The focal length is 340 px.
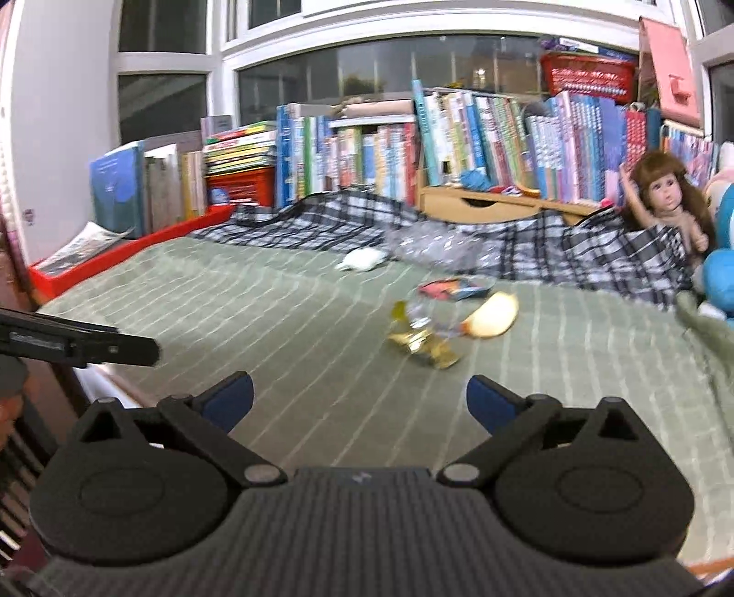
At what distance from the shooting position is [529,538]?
0.04 metres

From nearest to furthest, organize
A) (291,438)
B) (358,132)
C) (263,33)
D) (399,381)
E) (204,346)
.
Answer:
(291,438) → (399,381) → (204,346) → (358,132) → (263,33)

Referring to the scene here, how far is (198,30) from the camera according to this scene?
846 millimetres

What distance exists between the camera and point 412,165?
693 mm

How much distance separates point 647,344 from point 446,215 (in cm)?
47.8

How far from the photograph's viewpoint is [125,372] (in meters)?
0.28

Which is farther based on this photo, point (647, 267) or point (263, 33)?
point (263, 33)

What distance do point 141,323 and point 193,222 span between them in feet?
1.38

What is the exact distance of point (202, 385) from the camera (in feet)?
0.90

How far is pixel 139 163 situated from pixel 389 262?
1.993 ft

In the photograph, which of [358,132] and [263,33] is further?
[263,33]

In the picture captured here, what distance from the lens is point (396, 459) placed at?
0.20 metres

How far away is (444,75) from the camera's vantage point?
0.82m

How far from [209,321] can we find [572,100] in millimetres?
746

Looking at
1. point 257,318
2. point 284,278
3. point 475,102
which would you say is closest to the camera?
point 257,318

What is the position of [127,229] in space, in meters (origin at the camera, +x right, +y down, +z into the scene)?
(-0.545, -0.149, 0.643)

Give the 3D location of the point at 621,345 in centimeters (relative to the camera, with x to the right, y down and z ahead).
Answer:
(27.8, 5.5, 28.8)

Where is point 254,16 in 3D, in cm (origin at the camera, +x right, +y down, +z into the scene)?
(-40.2, -102.2, 89.9)

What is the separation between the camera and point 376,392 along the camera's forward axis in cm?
26.8

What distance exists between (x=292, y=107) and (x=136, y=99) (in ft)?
1.76

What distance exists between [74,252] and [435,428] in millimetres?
815

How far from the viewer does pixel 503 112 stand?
613 mm

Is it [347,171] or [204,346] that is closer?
[204,346]
